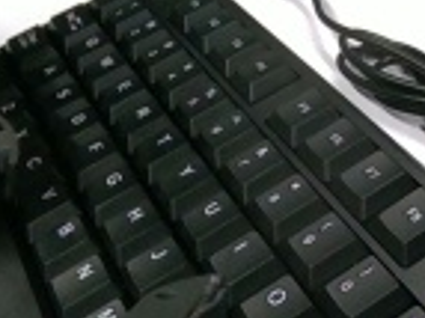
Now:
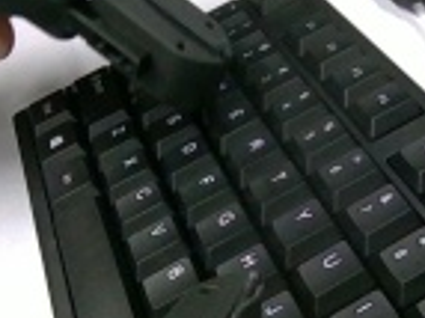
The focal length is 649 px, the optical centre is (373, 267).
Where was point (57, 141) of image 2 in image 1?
out of view
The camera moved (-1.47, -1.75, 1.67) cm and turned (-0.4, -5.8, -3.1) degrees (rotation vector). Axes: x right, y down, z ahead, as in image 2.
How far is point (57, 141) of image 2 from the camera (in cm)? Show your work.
Same point in image 1: out of view, so can't triangulate
Depth by eye ≈ 23.0 cm
